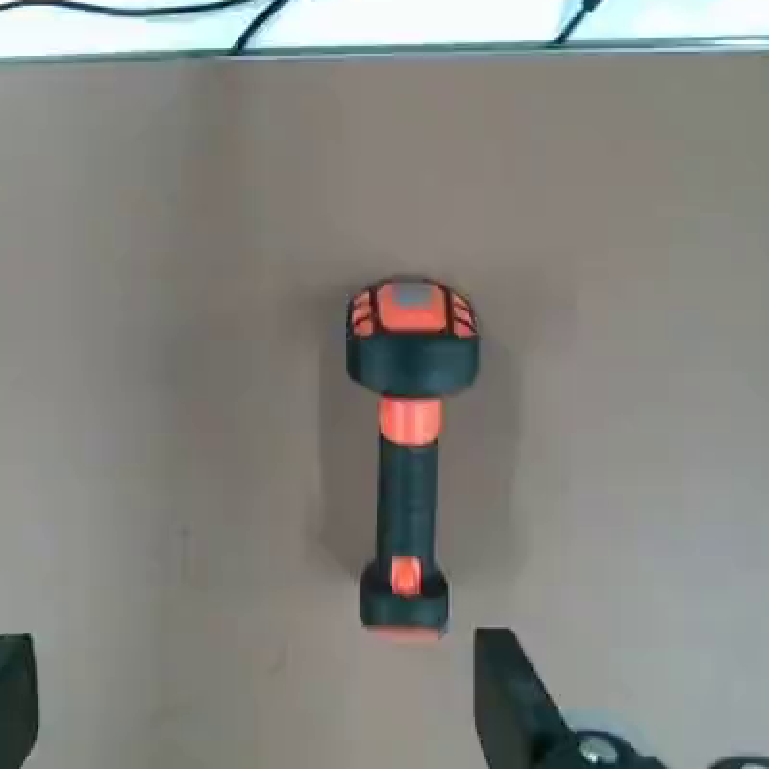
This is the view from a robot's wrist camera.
The sideways correction needed to align the end effector with the orange-handled black barcode scanner near (x=412, y=331) is 6.2 centimeters right.
To be level with the orange-handled black barcode scanner near (x=412, y=331), the gripper must still advance 22.4 centimeters.
According to the wrist camera, the orange-handled black barcode scanner near (x=412, y=331) sits relative to the claw's center line at 5.0 centimeters up.
